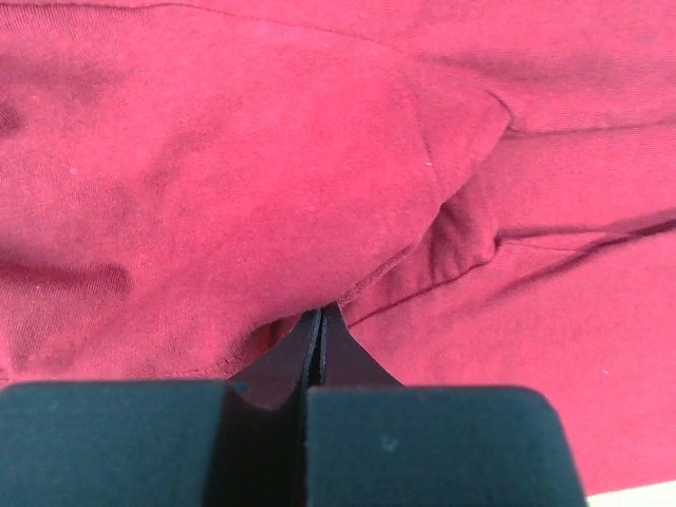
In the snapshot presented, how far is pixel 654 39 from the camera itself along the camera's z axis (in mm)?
125

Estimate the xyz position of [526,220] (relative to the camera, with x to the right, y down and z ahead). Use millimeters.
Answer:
(63, -13, 140)

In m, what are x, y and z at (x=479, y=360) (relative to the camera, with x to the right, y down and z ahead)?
(0.052, 0.038, 0.154)

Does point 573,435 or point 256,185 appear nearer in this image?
point 256,185

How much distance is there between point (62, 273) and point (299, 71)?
105 mm

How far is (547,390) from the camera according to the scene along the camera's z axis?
16.0cm

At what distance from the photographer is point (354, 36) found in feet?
0.412

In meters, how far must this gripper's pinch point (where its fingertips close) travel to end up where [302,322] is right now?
0.029

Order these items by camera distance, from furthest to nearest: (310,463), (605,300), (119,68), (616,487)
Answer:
(616,487)
(605,300)
(119,68)
(310,463)

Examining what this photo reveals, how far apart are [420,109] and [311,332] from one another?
0.077 metres

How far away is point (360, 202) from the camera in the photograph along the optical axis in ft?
0.427

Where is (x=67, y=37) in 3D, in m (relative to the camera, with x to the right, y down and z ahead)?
(-0.076, -0.062, 0.114)

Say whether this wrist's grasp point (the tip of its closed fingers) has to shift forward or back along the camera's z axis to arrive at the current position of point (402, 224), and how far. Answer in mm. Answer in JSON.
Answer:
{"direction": "back", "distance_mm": 21}

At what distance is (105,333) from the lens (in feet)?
0.465

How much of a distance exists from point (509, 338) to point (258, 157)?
0.110 metres

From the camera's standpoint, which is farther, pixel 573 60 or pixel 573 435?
pixel 573 435

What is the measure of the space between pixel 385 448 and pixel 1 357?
158 millimetres

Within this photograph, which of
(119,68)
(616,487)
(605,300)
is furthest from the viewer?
(616,487)

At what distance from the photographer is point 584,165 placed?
138mm

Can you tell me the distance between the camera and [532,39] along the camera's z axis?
0.406 feet

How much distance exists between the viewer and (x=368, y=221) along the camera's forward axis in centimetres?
13.0

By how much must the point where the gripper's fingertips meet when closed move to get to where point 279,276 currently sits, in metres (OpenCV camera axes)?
(-0.014, -0.013, -0.009)

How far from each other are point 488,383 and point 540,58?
0.377ft

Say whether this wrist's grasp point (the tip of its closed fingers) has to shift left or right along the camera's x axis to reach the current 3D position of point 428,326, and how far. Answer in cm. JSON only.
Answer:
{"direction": "right", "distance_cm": 3.8}

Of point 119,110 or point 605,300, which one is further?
point 605,300

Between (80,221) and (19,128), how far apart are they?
0.032 metres

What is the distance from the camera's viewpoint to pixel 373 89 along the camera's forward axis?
129 millimetres
